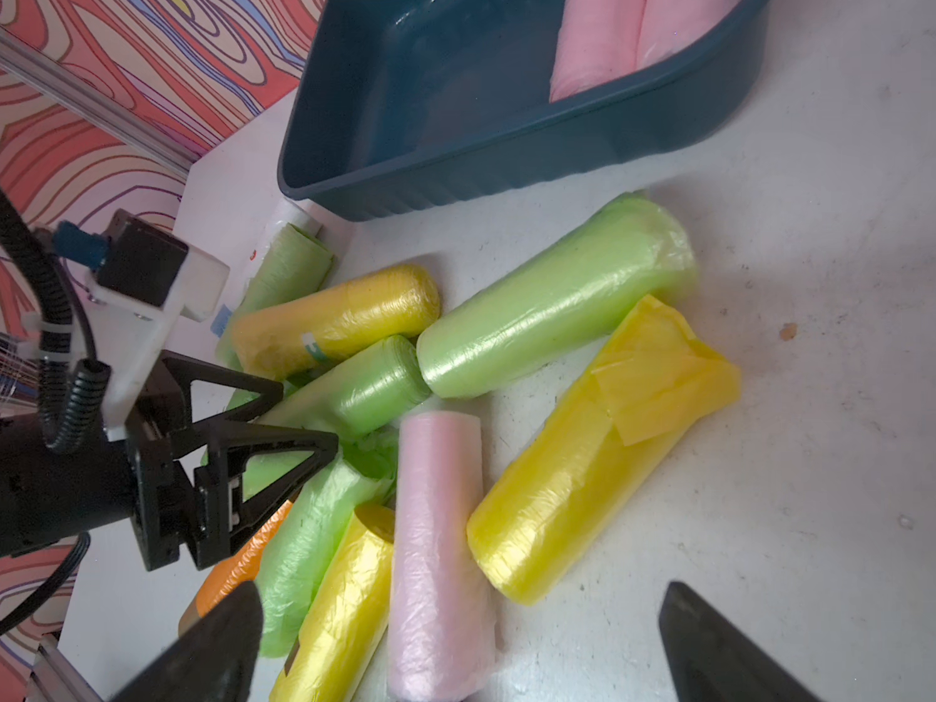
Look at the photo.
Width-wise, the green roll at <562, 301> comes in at 2.0 in.
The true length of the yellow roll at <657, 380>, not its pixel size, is 5.4 in.
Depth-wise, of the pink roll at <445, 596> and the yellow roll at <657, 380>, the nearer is the yellow roll.
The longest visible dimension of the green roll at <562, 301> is 6.1 in.
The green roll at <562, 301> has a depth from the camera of 8.6 in.
